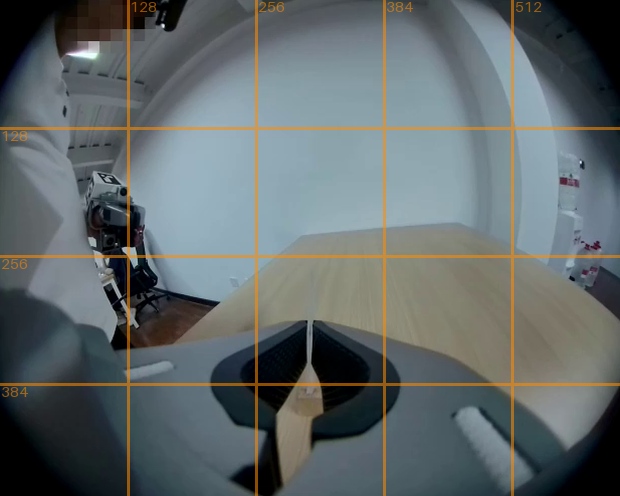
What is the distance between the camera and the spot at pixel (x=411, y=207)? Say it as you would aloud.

Eighty centimetres.

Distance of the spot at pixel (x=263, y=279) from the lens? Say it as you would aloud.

Forty-seven centimetres.

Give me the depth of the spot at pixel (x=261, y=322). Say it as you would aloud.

Twenty-nine centimetres.

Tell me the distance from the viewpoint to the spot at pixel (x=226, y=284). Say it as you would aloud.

One hundred forty-three centimetres.

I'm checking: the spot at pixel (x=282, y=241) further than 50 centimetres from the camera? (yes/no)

Yes.

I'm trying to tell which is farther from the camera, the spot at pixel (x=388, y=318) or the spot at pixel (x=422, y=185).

The spot at pixel (x=422, y=185).

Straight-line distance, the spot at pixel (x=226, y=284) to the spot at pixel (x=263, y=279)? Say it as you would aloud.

One hundred twenty-three centimetres.

